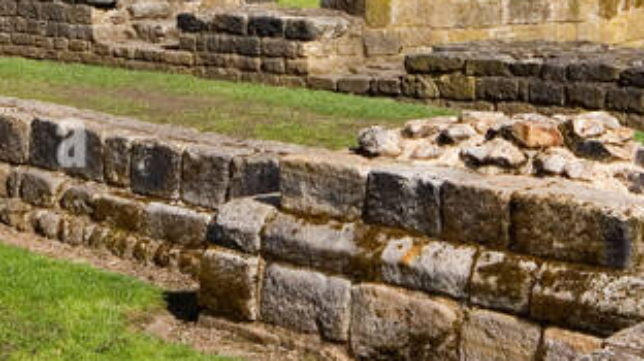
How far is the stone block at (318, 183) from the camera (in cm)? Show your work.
Endpoints: (280, 187), (365, 187)
Real span ≈ 34.5 cm
Span in the image = 365 − 280 = 85 px
Focal length ≈ 1590 px
Distance from the camera = focal length × real span / span in the image = 1590 × 34.5 / 85 = 645.4 cm
